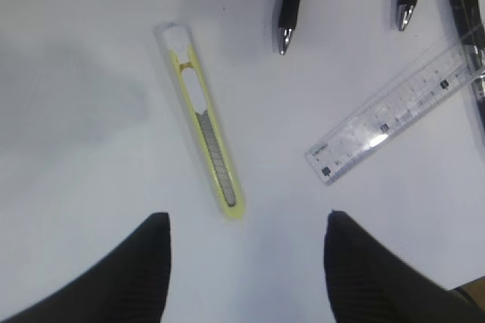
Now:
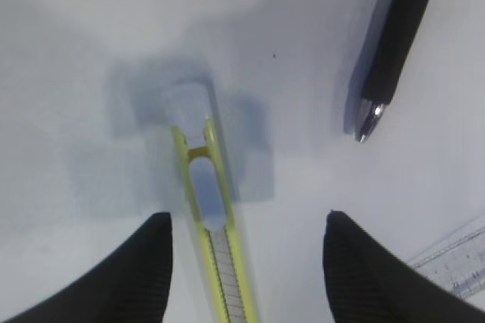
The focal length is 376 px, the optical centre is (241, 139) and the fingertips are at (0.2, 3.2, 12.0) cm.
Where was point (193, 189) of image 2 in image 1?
[185, 87]
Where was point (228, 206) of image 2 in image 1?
[207, 98]
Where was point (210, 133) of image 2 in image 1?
[191, 53]
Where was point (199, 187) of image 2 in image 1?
[188, 85]
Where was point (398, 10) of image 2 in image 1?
out of view
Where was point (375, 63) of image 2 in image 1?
[282, 5]
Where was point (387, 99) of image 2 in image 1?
[292, 25]
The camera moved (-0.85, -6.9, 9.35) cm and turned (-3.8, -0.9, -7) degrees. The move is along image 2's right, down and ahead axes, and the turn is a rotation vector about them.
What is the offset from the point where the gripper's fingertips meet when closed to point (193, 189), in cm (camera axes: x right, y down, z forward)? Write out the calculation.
In image 1: (185, 87)
Lens distortion: small
Without the rotation = (185, 87) rotated by (3.8, 0.9, 7) degrees = (199, 55)
Parallax in y = 55 - 189 = -134 px
Pixels from centre = 55 - 139 = -84 px
Depth = (focal length * move down - pixels from centre * move ahead) / parallax = (376 * (-6.9) - (-84) * 9.35) / (-134) = (-2594.4 - (-785.4)) / (-134) = -1809 / (-134) = 13.5 cm
Right of the camera = (x - centre x) * depth / focal length = (193 - 241) * 13.5 / 376 = -1.7 cm
Down from the camera = (y - centre y) * depth / focal length = (189 - 139) * 13.5 / 376 = 1.8 cm
From the fingertips = (right, down, depth) - fingertips = (-1.7, 1.8, 13.5) - (0.2, 3.2, 12.0) = (-1.9, -1.4, 1.5) cm
Between the fingers? no
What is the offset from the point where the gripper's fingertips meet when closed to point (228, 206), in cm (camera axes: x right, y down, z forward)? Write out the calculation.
In image 1: (207, 98)
Lens distortion: small
Without the rotation = (207, 98) rotated by (3.8, 0.9, 7) degrees = (219, 69)
Parallax in y = 69 - 206 = -137 px
Pixels from centre = 69 - 139 = -70 px
Depth = (focal length * move down - pixels from centre * move ahead) / parallax = (376 * (-6.9) - (-70) * 9.35) / (-137) = (-2594.4 - (-654.5)) / (-137) = -1939.9 / (-137) = 14.2 cm
Right of the camera = (x - centre x) * depth / focal length = (228 - 241) * 14.2 / 376 = -0.5 cm
Down from the camera = (y - centre y) * depth / focal length = (206 - 139) * 14.2 / 376 = 2.5 cm
From the fingertips = (right, down, depth) - fingertips = (-0.5, 2.5, 14.2) - (0.2, 3.2, 12.0) = (-0.7, -0.7, 2.2) cm
Between the fingers? no
